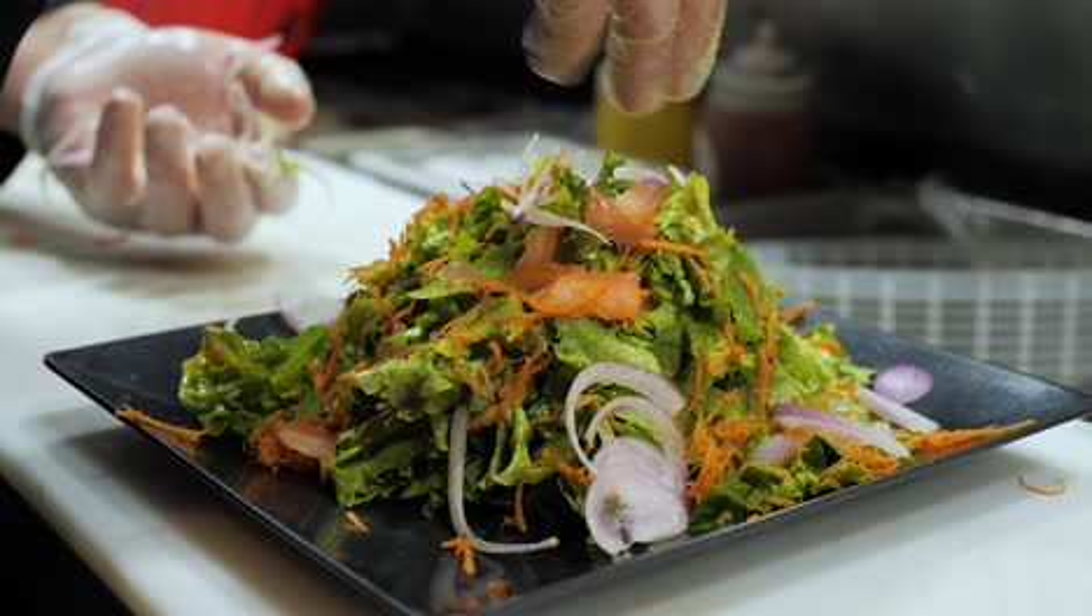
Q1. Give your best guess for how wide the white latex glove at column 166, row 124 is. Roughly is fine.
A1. 9 centimetres.

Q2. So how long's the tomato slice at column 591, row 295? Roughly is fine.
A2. 3 centimetres.

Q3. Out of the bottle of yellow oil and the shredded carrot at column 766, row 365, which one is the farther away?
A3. The bottle of yellow oil.

